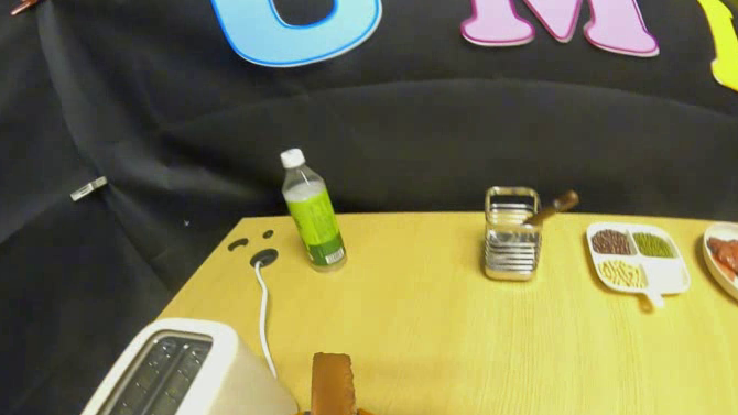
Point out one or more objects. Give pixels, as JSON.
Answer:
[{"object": "bread slice", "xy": [333, 410]}]

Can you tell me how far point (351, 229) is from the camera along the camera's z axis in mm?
688

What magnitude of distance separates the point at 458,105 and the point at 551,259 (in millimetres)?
326

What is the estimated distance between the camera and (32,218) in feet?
1.845

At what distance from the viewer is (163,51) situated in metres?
0.614

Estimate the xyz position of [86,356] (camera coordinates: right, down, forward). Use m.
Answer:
(-0.709, 0.392, 0.623)

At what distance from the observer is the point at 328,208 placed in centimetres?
53.7

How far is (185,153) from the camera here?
765mm

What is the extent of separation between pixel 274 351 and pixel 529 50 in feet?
2.150

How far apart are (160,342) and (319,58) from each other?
0.563 meters

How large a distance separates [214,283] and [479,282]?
44.6 cm

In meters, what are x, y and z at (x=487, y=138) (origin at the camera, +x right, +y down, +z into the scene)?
(0.210, -0.148, 0.615)

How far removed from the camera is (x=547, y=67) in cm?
51.5

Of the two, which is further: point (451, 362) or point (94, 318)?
point (94, 318)

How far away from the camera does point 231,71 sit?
0.633m

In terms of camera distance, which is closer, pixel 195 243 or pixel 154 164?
pixel 154 164

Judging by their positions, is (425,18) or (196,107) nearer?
(425,18)

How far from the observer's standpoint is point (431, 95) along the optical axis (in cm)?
59.5
